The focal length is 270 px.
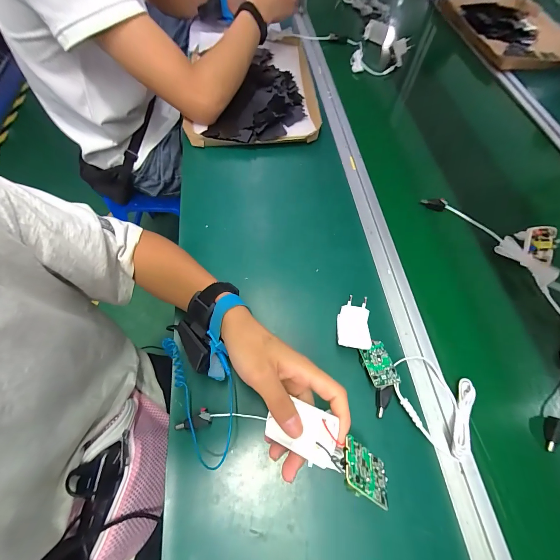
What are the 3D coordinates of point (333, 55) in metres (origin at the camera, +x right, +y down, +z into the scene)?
(0.155, -0.658, 0.785)

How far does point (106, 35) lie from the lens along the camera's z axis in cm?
42.1

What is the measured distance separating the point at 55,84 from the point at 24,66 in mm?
51

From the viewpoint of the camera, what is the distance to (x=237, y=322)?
26.9 cm

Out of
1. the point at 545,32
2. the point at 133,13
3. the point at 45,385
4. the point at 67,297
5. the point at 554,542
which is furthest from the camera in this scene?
the point at 545,32

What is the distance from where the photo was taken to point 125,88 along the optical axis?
0.615m

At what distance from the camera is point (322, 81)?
63.4cm

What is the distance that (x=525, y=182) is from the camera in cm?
99.6

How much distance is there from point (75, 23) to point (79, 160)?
370mm

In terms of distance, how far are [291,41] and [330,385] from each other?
823mm

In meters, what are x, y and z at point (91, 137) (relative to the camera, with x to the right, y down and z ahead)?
(-0.460, -0.348, 0.652)

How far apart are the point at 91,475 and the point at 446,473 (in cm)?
39.6

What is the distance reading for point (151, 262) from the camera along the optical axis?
345 mm

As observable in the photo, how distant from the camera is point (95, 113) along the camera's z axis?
0.576 meters

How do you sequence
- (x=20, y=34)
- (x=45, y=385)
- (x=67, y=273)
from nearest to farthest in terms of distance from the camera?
(x=45, y=385) < (x=67, y=273) < (x=20, y=34)

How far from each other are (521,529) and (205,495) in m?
0.887

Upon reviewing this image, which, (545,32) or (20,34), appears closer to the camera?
(20,34)

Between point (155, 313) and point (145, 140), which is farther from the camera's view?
point (155, 313)

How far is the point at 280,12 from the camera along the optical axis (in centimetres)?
57.9

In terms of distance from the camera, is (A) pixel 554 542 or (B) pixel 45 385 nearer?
(B) pixel 45 385

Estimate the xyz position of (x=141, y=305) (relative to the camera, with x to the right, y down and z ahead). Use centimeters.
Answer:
(-55.9, 10.2, 109.8)

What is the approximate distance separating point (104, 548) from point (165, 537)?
0.123 meters

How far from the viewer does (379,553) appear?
277 millimetres
